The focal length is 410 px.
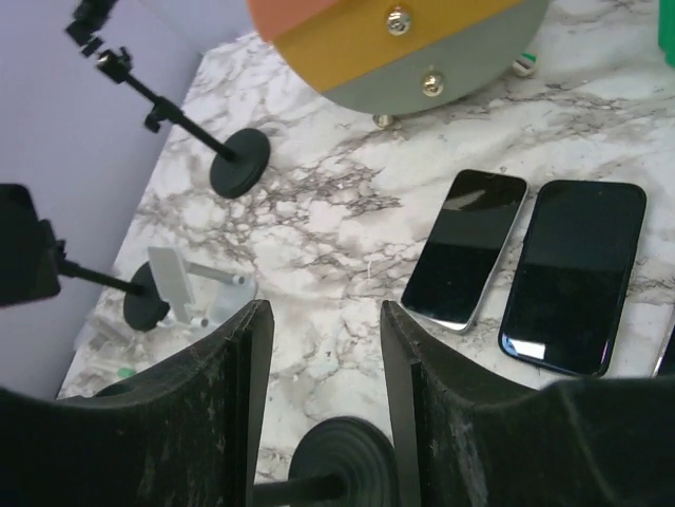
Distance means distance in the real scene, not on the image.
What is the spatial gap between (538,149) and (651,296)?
0.155 m

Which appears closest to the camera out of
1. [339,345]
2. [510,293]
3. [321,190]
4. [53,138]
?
[510,293]

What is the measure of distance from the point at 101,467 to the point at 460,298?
332 millimetres

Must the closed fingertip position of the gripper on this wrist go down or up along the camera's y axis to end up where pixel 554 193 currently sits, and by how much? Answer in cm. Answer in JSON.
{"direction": "up", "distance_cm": 7.1}

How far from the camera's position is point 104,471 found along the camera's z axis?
0.166ft

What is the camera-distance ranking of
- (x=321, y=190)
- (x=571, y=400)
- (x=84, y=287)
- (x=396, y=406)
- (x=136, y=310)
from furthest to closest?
(x=84, y=287)
(x=136, y=310)
(x=321, y=190)
(x=396, y=406)
(x=571, y=400)

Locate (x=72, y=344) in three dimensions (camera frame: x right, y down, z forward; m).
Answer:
(-0.491, 0.161, 0.747)

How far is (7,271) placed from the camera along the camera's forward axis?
434mm

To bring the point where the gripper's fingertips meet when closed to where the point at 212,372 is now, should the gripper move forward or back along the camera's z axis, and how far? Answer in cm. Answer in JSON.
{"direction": "back", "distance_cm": 6.6}

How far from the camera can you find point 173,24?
0.820 metres

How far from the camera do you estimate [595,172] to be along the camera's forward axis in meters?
0.335

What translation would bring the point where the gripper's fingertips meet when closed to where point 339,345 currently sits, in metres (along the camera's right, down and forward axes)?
(0.004, 0.070, 0.265)

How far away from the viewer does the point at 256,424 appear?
0.119m

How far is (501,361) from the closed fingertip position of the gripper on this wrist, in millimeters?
230

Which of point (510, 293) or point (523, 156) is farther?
point (523, 156)

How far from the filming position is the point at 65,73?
0.698 metres

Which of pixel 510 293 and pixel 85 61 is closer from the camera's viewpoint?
pixel 510 293

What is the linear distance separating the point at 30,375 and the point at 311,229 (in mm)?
591

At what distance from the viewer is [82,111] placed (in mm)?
723

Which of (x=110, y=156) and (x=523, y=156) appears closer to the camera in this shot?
(x=523, y=156)

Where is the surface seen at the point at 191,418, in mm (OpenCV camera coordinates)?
(-25, 27, 69)

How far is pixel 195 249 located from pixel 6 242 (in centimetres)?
22.2

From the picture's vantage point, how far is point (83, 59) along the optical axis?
0.716 metres

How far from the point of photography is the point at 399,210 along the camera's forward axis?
431 millimetres

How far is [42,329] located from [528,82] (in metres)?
0.821

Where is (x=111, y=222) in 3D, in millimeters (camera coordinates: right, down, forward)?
(-436, -65, 780)

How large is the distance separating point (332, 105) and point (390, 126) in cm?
11.2
